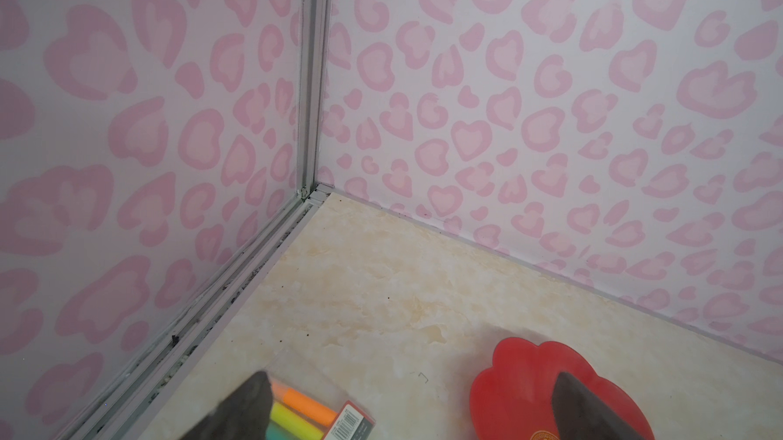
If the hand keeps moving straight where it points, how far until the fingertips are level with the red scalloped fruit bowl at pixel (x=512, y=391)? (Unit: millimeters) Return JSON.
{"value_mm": 196}
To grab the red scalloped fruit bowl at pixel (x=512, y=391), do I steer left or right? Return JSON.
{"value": "right"}
